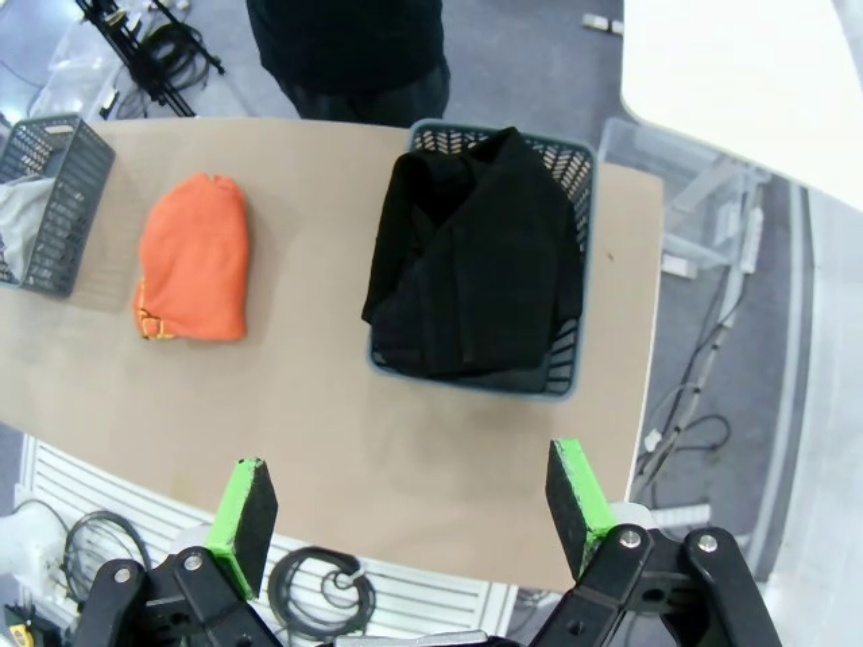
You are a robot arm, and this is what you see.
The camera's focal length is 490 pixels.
What's the black cloth garment seen at (475, 283)'s width in inches? No need to be exact. Format: JSON -> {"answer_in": 9}
I'm trying to tell which is farther from the camera, the black cloth garment seen at (475, 283) or the basket seen at (82, 171). Format: JSON -> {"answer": "basket"}
camera to the orange cloth distance pls
[inches] No need to be exact. Format: JSON -> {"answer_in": 24}
